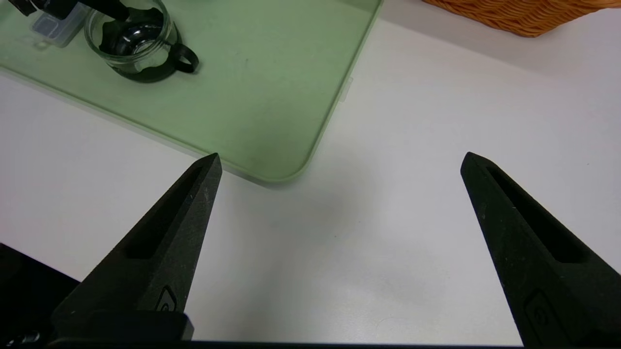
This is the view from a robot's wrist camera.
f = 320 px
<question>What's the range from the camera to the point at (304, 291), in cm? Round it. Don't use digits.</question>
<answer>twenty-seven centimetres</answer>
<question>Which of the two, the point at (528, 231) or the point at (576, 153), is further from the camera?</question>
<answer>the point at (576, 153)</answer>
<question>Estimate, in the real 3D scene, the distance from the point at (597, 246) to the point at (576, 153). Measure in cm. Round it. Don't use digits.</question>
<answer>nine centimetres</answer>
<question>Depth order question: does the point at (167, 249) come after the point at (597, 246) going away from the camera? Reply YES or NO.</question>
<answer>NO</answer>
